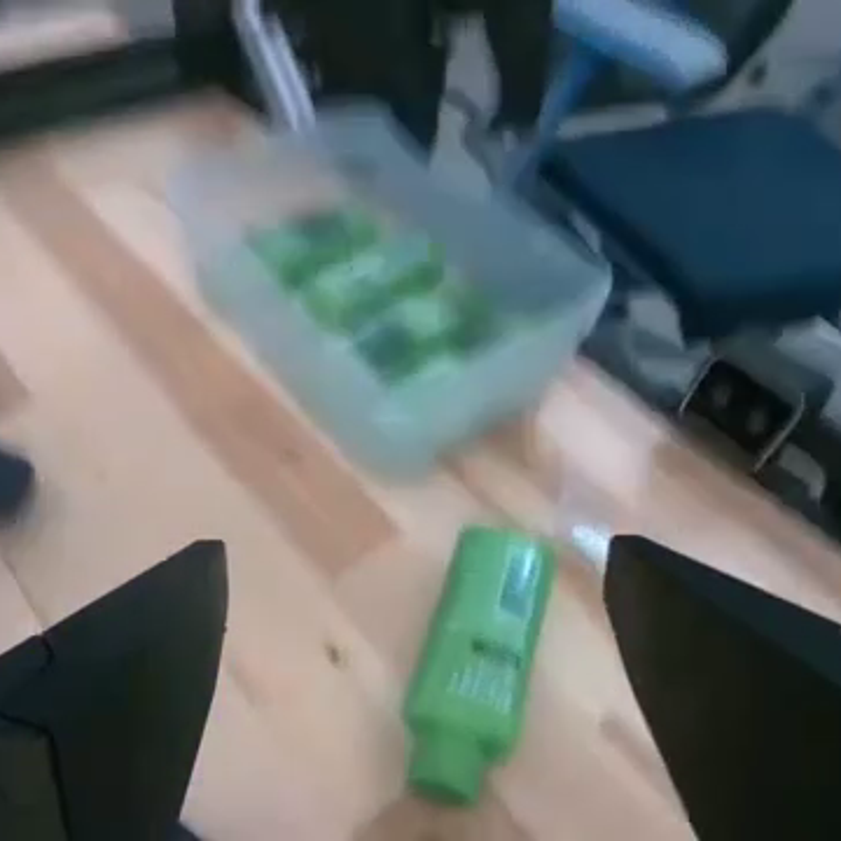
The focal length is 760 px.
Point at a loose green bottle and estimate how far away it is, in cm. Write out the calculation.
Pixel: (475, 659)
Edges: (419, 654), (529, 677)
Span in the image = √((529 - 419)² + (677 - 654)²) = 112 px
Actual span ≈ 3.7 cm
Distance = focal length · actual span / span in the image = 760 · 3.7 / 112 = 25.1 cm
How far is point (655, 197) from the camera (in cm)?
100.5
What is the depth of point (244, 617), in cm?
28.2
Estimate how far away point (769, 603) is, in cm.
8.2
